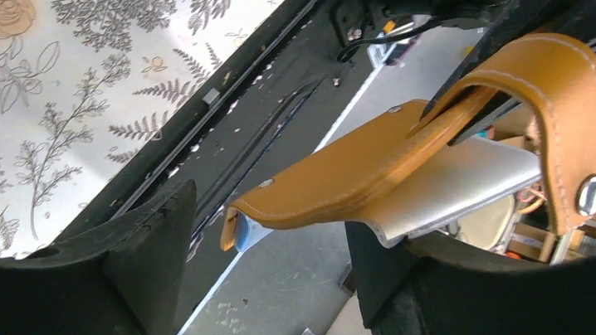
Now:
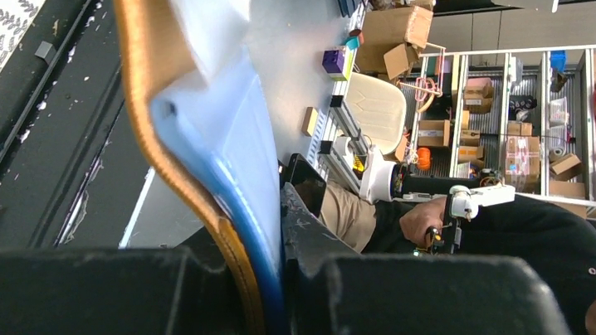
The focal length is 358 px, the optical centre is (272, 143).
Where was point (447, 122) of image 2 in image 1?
[551, 235]
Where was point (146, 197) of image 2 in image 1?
[247, 251]
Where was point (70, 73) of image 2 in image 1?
[227, 124]
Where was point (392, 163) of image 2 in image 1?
hidden
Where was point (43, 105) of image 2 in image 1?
[196, 148]
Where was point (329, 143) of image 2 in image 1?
hidden
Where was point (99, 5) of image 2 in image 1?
[269, 67]
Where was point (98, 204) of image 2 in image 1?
[207, 248]
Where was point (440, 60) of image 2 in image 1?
hidden
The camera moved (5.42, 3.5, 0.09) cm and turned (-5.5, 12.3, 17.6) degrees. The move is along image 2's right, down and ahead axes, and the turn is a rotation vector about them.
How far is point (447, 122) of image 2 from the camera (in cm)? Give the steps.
In image 1: (551, 235)
Lens distortion: small
Corrected for the turn = (551, 235) rotated by (5.5, -12.3, -17.6) degrees = (450, 125)
Shift in x = 450 - 447 = 3 px, too small to triangulate
Estimated depth: about 382.1 cm
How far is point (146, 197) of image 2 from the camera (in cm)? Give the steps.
In image 1: (247, 251)
Lens distortion: small
Corrected for the turn = (247, 251) rotated by (5.5, -12.3, -17.6) degrees = (200, 232)
Shift in x = 200 - 146 = 54 px
Pixels from centre = 200 - 272 = -72 px
Depth = (focal length * move right - pixels from centre * move ahead) / shift = (358 * 5.42 - (-72) * 0.09) / 54 = (1940.36 - (-6.48)) / 54 = 1946.84 / 54 = 36.1 cm
